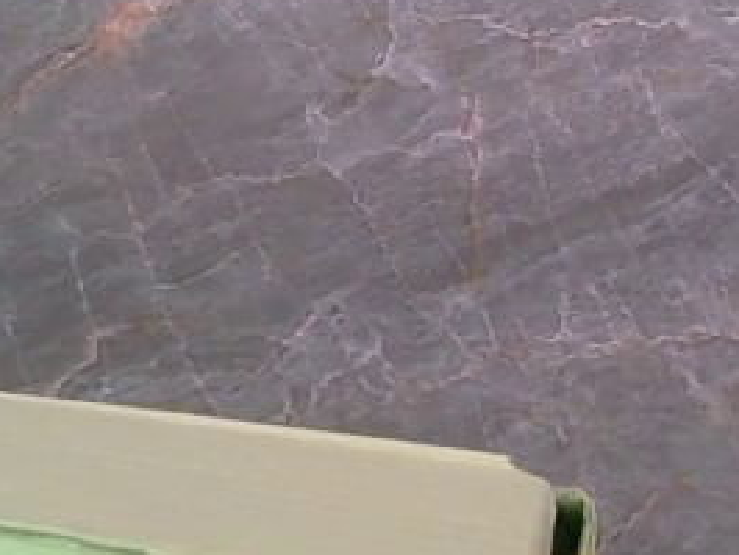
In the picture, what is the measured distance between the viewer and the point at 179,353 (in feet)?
0.744

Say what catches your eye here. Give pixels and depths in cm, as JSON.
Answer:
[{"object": "paper box", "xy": [87, 489], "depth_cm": 9.9}]

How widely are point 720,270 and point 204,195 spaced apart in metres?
0.108

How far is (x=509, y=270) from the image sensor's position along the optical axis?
0.708ft

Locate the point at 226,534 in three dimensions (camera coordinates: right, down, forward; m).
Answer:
(-0.011, 0.020, 0.091)

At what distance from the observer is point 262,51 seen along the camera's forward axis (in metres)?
0.243

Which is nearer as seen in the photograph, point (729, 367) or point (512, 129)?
point (729, 367)

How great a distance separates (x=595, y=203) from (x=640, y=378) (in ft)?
0.120

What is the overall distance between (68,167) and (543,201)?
0.339ft

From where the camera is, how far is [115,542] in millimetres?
93

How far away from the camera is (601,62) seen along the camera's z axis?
0.224 m

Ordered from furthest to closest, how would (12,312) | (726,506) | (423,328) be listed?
1. (12,312)
2. (423,328)
3. (726,506)

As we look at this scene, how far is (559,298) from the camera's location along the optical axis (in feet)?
0.694

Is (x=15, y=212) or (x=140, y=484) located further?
(x=15, y=212)

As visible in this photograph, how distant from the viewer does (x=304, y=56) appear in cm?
24.1

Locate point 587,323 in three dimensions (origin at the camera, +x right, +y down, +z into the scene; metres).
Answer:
(0.043, 0.009, 0.209)

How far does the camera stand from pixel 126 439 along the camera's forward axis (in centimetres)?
10.6

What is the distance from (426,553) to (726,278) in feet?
0.457
